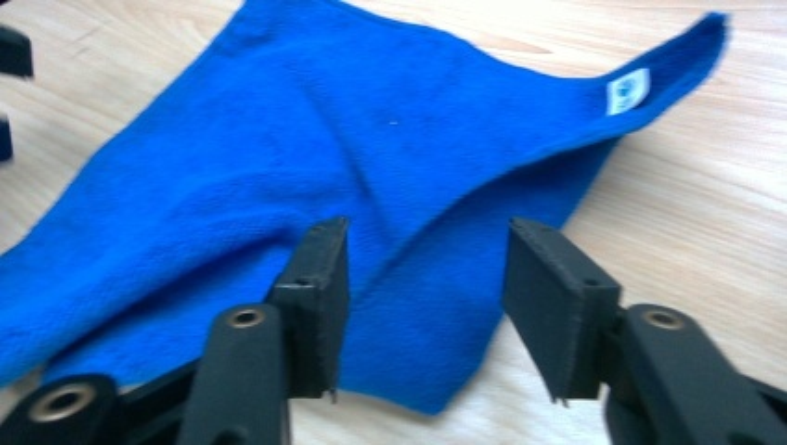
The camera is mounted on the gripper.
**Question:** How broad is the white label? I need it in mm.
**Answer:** 19 millimeters.

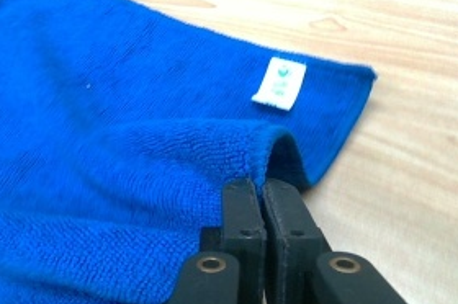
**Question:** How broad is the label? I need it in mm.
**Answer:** 20 millimeters.

